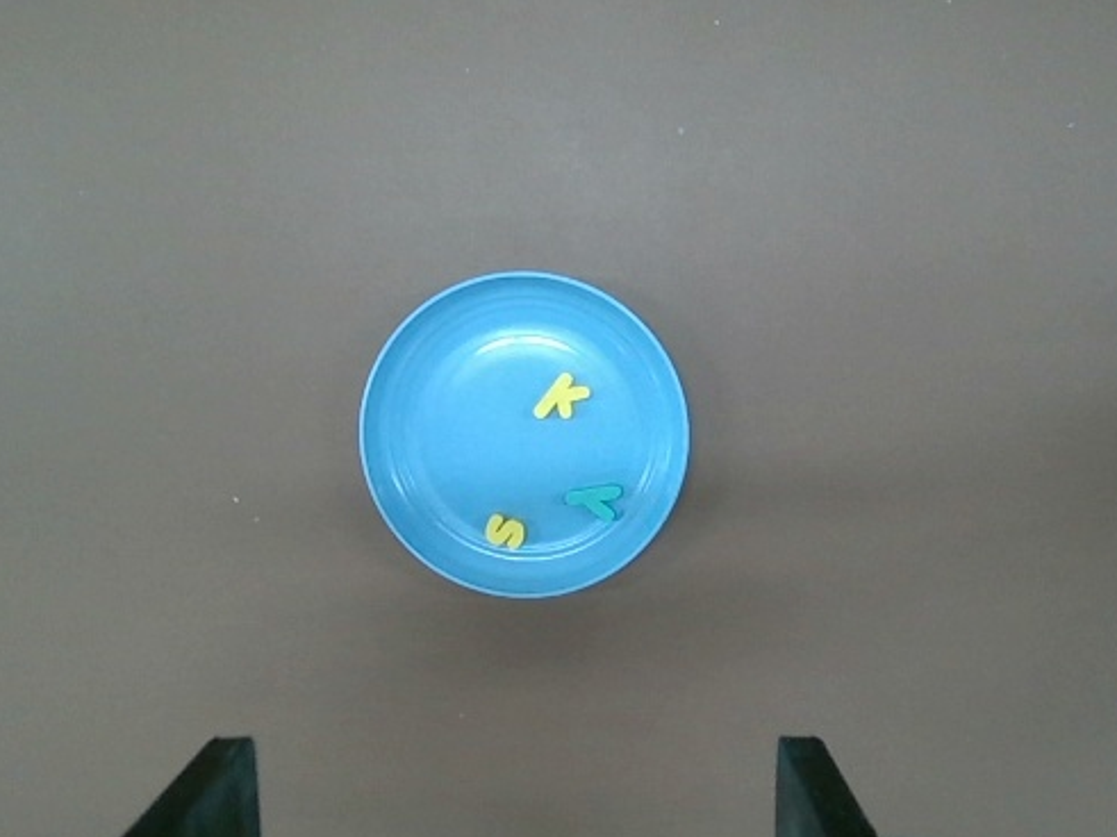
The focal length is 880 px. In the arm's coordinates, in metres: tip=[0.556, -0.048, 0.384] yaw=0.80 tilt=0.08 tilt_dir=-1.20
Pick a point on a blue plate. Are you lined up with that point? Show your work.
Blue plate: pixel (526, 419)
Going straight down, the gripper lands at: (581, 423)
Gap right in the picture ≈ -0.034 m
Gap up in the picture ≈ 0.003 m
Picture right, in the arm's axes = (cos(yaw), sin(yaw)) = (cos(0.80), sin(0.80)) = (0.697, 0.717)
Picture up, in the arm's axes = (-sin(yaw), cos(yaw)) = (-0.717, 0.697)
Move = gap right × picture right + gap up × picture up = -0.034 × (0.697, 0.717) + 0.003 × (-0.717, 0.697) = (-0.026, -0.022) m
Goal = tip + move = (0.556, -0.048) + (-0.026, -0.022) = (0.530, -0.070) m
Distance to move = √((-0.026)² + (-0.022)²) = 0.034 m
Lined up (within 0.02 m)? 0.034 ≥ 0.02, so no
